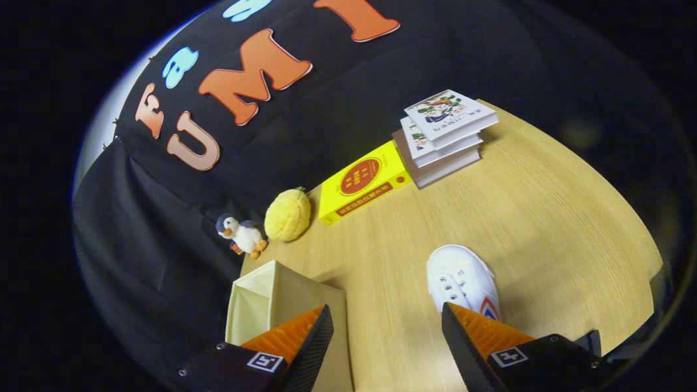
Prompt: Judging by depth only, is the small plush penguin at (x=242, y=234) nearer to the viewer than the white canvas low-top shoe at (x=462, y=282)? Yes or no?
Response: no

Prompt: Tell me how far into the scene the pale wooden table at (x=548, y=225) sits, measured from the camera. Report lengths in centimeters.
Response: about 21.4 cm

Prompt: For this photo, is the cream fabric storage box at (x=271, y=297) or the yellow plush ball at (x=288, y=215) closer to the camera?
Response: the cream fabric storage box

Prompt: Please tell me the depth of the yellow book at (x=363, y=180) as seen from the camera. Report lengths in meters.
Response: about 0.542 m

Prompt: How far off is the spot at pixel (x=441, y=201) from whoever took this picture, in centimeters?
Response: about 38.8 cm

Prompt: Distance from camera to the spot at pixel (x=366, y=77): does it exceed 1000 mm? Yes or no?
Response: no

